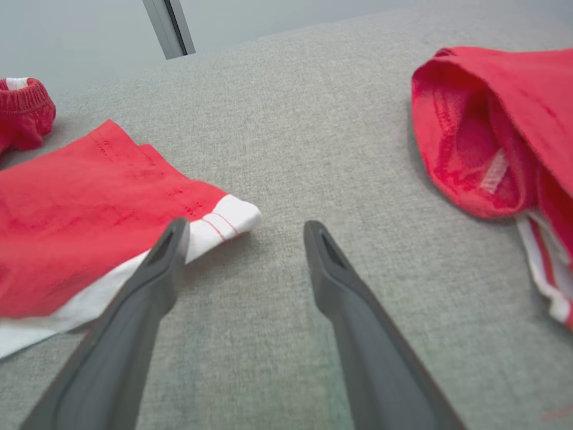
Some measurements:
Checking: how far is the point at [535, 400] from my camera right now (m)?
It's 0.093 m away.

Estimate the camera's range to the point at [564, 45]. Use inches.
About 9.1 in.

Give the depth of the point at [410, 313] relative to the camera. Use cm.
Close to 11.2 cm.

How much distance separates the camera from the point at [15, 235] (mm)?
129 mm, roughly.

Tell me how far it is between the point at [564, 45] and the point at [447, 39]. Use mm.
Straight line: 82 mm.

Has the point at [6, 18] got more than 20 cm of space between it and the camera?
yes

